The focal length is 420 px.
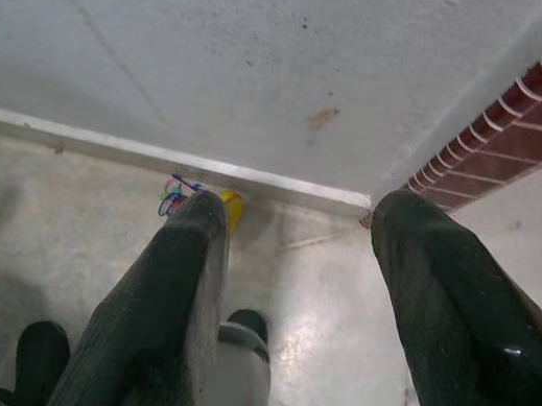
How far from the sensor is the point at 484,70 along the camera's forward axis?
24.5 centimetres

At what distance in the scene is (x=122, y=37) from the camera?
12.37 inches

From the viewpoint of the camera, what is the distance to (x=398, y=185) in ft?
1.613

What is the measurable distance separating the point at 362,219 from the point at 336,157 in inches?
9.02

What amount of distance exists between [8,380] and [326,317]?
0.481m

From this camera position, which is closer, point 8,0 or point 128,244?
point 8,0

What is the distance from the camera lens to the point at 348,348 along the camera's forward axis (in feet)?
2.118

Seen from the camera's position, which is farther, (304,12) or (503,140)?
(503,140)

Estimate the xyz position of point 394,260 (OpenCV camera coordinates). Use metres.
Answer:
(0.026, 0.012, 0.089)

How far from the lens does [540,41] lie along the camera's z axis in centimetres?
20.7

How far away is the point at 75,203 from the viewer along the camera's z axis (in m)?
0.698

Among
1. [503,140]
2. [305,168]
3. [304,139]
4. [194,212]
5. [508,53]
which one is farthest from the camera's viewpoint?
[305,168]

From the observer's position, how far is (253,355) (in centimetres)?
30.9

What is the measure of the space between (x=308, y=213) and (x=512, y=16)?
0.503 meters

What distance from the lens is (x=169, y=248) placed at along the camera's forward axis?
72 millimetres

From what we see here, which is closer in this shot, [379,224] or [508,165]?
[379,224]

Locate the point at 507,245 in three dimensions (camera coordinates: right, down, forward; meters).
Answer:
(0.377, 0.068, 0.674)

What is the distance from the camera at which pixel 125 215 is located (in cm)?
69.2

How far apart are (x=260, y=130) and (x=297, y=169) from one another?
0.123 m

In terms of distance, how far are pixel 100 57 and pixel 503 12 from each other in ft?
1.008

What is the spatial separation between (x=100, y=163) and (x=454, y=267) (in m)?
0.721

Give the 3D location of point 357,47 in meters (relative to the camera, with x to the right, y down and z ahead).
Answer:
(0.054, -0.098, 0.261)

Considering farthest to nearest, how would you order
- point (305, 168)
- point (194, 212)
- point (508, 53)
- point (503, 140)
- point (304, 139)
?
point (305, 168)
point (304, 139)
point (503, 140)
point (508, 53)
point (194, 212)
